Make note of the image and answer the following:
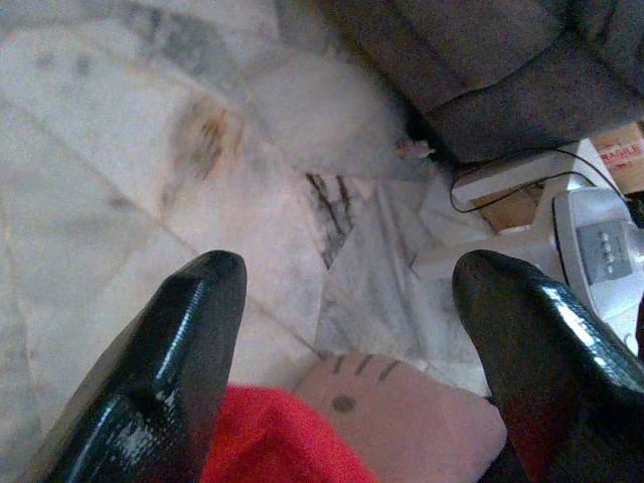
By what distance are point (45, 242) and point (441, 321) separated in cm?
84.8

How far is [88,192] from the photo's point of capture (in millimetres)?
626

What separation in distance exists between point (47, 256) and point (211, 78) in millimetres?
427

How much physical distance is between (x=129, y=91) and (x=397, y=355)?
2.490 ft

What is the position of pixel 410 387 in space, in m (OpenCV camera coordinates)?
(0.138, 0.242, 0.666)

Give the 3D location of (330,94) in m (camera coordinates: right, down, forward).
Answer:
(0.011, -0.337, 0.930)

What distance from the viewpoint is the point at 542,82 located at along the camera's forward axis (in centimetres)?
79.2

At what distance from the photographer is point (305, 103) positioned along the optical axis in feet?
2.914

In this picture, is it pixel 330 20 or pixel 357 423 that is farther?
pixel 330 20

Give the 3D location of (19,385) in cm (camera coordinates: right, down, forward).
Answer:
(-41.2, 19.5, 54.3)

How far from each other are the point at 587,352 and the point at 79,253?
2.233ft

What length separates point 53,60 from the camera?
63.1cm

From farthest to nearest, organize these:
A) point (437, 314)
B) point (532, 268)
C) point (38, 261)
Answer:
point (437, 314) → point (38, 261) → point (532, 268)

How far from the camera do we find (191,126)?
0.739 meters

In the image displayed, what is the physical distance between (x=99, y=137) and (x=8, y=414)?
41.5 centimetres

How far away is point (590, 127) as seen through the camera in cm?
82.0

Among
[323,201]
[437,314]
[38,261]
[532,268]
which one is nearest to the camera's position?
[532,268]

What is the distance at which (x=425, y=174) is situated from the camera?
1072 millimetres

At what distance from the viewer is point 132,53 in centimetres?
69.9

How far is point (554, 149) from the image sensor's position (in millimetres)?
879

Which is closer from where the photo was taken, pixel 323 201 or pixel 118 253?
pixel 118 253

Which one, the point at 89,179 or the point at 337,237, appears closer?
the point at 89,179

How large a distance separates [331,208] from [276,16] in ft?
1.431
